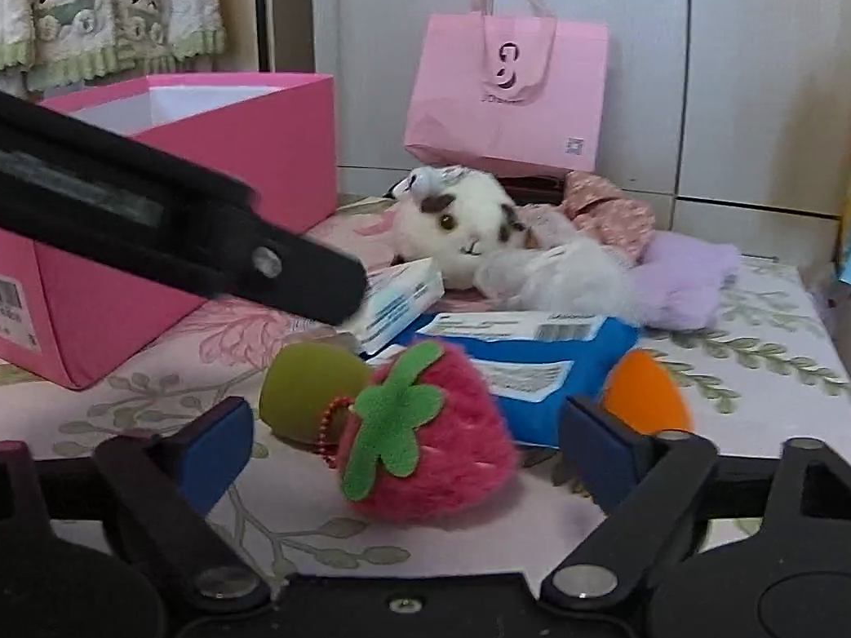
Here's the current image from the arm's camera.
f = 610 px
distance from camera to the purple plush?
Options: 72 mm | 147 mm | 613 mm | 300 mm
300 mm

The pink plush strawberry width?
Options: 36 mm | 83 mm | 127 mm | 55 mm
55 mm

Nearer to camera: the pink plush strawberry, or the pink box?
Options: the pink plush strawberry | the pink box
the pink plush strawberry

